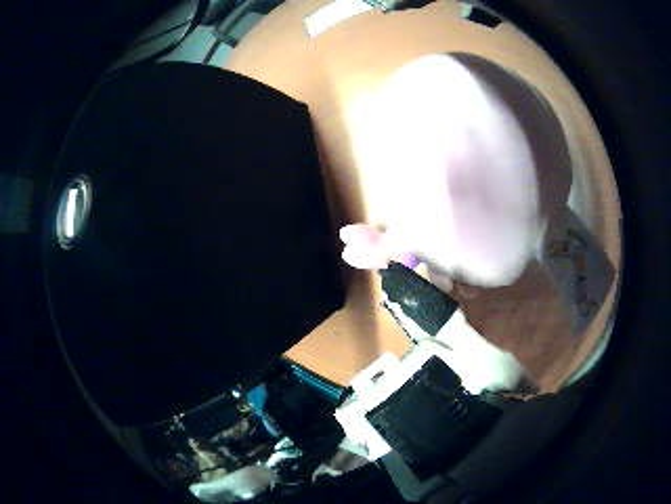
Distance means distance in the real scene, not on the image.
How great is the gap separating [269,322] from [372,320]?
118 mm

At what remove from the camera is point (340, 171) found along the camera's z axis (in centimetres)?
15.9

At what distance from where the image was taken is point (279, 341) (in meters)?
0.11

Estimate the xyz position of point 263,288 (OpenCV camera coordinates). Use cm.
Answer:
(-5.1, 3.0, 10.5)

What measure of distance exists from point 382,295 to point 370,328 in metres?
0.05

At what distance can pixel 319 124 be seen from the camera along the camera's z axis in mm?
163

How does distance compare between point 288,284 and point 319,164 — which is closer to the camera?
point 288,284

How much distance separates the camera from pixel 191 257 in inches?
2.70

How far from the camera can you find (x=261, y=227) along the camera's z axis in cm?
10.8

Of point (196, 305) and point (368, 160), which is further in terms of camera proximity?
point (368, 160)

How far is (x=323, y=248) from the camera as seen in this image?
6.52 inches

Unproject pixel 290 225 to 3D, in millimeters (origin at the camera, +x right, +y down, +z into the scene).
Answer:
(-38, -18, 131)

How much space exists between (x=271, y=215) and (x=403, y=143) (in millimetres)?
129

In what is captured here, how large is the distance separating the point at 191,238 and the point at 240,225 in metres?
0.03

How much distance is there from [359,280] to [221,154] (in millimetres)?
171

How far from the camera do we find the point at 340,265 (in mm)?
183

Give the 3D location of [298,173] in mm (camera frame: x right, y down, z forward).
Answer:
(-35, -72, 143)

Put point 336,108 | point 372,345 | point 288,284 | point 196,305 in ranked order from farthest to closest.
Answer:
point 372,345, point 336,108, point 288,284, point 196,305

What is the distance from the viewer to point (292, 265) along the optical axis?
0.427 ft

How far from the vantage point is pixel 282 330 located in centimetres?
11.4

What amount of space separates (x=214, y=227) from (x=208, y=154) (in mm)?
50

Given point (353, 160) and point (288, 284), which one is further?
point (353, 160)

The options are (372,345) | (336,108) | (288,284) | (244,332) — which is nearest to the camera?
(244,332)
